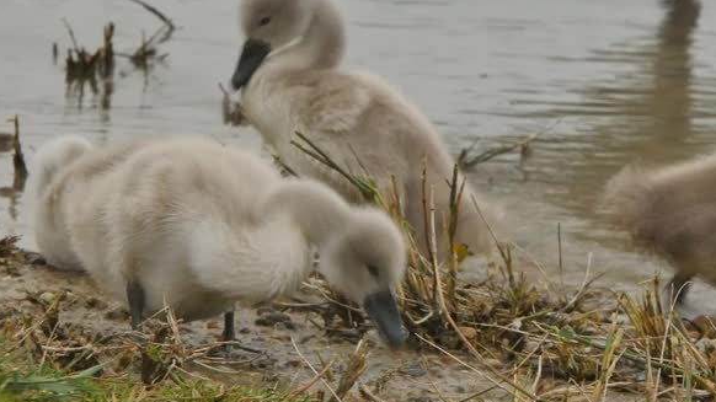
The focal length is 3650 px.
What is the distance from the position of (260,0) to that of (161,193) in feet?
15.9

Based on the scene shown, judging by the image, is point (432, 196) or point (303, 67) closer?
point (432, 196)

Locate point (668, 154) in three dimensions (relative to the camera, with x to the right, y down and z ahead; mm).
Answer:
(1533, -231, 18035)

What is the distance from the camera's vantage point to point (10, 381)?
24.4 ft

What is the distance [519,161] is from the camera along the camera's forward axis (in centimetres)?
1755

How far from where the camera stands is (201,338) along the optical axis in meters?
11.1

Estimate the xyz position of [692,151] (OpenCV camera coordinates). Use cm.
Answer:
(164, -24, 1797)

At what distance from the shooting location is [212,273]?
9898 millimetres

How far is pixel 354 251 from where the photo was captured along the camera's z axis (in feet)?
33.0

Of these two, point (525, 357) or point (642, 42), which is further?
point (642, 42)

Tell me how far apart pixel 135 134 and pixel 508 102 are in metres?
3.05

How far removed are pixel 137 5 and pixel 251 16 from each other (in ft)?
33.8

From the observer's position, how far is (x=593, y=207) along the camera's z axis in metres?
15.9

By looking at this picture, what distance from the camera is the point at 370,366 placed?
407 inches

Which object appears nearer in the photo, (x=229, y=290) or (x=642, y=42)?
(x=229, y=290)

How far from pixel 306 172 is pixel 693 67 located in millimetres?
9343

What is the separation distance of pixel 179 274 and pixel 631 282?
3.54 metres

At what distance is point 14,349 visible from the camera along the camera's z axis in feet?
27.0

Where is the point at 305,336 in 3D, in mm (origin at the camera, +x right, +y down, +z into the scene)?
(-157, 407, 10984)

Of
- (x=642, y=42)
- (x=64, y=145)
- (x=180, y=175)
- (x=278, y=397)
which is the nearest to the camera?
(x=278, y=397)

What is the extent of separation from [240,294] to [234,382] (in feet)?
0.85

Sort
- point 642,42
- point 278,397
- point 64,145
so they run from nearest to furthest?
1. point 278,397
2. point 64,145
3. point 642,42

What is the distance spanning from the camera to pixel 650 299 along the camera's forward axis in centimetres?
1021
